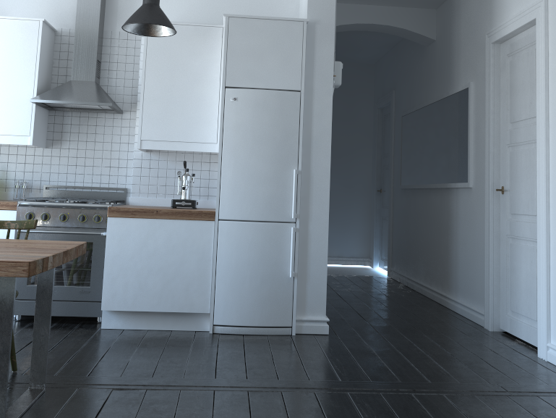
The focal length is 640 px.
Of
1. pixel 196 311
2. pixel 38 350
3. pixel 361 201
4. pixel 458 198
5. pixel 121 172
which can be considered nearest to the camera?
pixel 38 350

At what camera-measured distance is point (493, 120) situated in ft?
17.2

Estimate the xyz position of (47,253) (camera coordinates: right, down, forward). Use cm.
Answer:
(-105, 20, 297)

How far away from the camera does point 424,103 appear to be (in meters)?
7.07

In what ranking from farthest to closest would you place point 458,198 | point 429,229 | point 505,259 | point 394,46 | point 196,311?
point 394,46, point 429,229, point 458,198, point 505,259, point 196,311

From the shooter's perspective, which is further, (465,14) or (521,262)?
(465,14)

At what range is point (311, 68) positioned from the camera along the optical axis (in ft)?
15.9

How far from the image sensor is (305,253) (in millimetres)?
4891

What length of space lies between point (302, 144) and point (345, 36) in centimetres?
374

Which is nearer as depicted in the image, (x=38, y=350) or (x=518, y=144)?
(x=38, y=350)

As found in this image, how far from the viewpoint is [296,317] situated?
16.0 ft

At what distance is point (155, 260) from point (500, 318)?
9.11ft

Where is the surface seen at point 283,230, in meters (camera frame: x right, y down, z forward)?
(0.04, 0.16, 4.79)

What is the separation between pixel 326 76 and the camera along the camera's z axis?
4.87 meters

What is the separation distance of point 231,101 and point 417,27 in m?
2.97

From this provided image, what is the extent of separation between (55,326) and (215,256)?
4.17ft

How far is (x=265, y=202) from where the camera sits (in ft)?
15.6

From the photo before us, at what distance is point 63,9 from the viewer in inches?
215

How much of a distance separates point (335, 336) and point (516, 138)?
2.06 meters

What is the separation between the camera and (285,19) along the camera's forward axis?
4745mm

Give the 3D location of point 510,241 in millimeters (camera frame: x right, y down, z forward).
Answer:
(1831, 251, 5076)

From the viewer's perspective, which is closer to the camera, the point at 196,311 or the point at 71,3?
the point at 196,311

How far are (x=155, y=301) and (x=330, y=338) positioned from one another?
1296 mm
